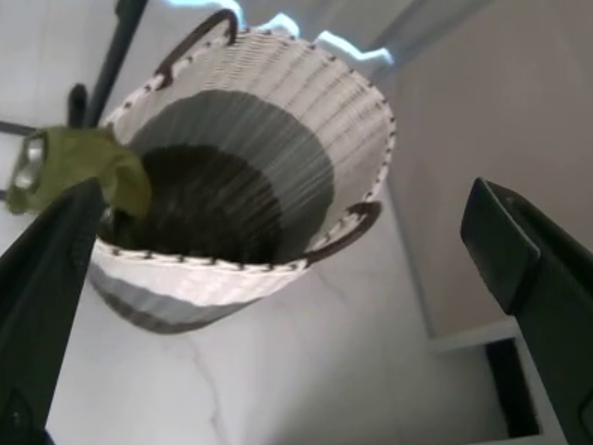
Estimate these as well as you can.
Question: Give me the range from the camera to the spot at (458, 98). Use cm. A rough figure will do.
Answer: roughly 130 centimetres

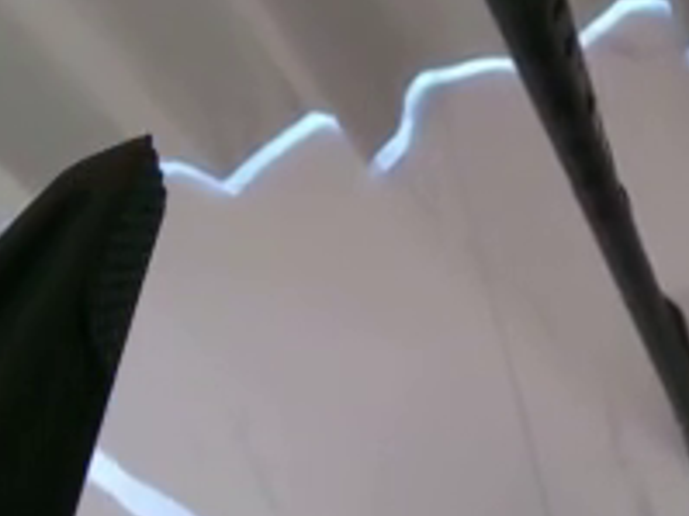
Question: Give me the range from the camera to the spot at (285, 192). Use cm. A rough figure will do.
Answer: roughly 141 centimetres

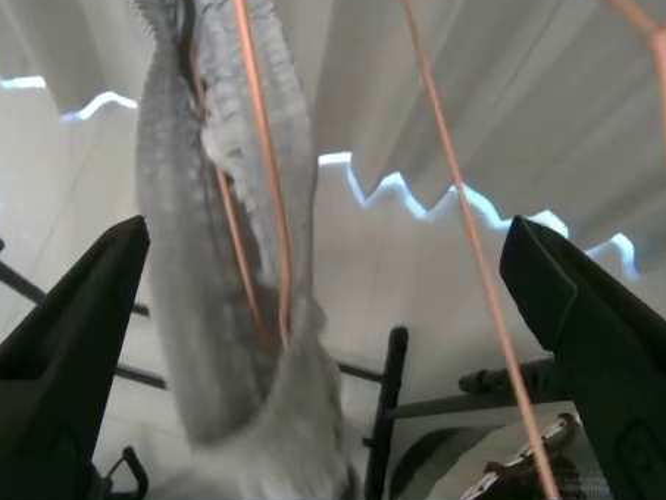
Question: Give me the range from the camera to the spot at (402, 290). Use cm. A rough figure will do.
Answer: roughly 121 centimetres

